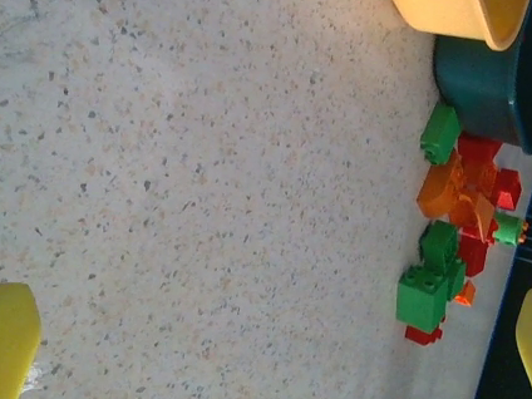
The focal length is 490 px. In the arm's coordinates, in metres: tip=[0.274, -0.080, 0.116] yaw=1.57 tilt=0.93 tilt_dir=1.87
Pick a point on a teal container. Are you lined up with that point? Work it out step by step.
Teal container: pixel (502, 93)
Where the gripper would land, going straight down: (23, 190)
Gap right in the image ≈ 0.312 m
Gap up in the image ≈ 0.000 m
Image right, in the arm's axes = (cos(yaw), sin(yaw)) = (cos(1.57), sin(1.57)) = (0.001, 1.000)
Image up, in the arm's axes = (-sin(yaw), cos(yaw)) = (-1.000, 0.001)
Move = gap right × image right + gap up × image up = 0.312 × (0.001, 1.000) + 0.000 × (-1.000, 0.001) = (0.000, 0.312) m
Target = tip + move = (0.274, -0.080) + (0.000, 0.312) = (0.274, 0.232) m
Length of the move = √(0.000² + 0.312²) = 0.312 m
Lined up (within 0.02 m)? 0.312 ≥ 0.02, so no
